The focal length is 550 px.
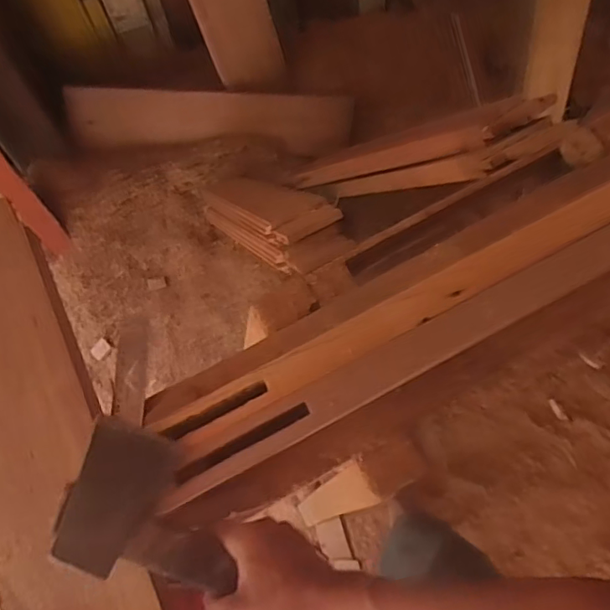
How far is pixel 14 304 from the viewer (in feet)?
1.926

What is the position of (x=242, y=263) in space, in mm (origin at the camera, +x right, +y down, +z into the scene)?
(-139, -93, 1228)

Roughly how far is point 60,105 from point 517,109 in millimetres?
851

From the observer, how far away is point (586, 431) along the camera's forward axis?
1.284 metres

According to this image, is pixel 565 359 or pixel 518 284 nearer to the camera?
pixel 518 284

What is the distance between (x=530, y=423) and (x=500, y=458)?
0.375 feet

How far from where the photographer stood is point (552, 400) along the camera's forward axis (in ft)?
4.339

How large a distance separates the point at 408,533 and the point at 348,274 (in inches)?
17.36

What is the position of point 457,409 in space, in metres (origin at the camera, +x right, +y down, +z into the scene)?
(0.364, 0.249, 1.310)

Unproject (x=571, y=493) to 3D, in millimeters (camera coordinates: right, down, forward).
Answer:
(597, 421, 1230)

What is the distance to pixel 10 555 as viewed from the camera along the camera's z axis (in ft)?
1.605

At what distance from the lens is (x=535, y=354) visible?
4.431ft

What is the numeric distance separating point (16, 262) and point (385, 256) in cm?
42.1

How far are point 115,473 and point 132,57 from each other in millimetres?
1009

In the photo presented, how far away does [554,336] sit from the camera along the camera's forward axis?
136.3 cm

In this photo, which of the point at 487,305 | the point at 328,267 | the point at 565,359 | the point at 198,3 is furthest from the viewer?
the point at 565,359

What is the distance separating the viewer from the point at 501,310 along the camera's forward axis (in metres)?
0.523

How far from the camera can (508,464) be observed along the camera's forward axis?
1.270 meters

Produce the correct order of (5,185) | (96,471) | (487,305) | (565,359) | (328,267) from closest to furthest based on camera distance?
(96,471), (487,305), (328,267), (5,185), (565,359)

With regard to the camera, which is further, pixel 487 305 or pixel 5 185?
pixel 5 185

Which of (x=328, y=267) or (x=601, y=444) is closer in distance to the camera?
(x=328, y=267)

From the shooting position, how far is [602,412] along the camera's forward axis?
130.8cm

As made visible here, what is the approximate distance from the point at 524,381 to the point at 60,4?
127.1cm
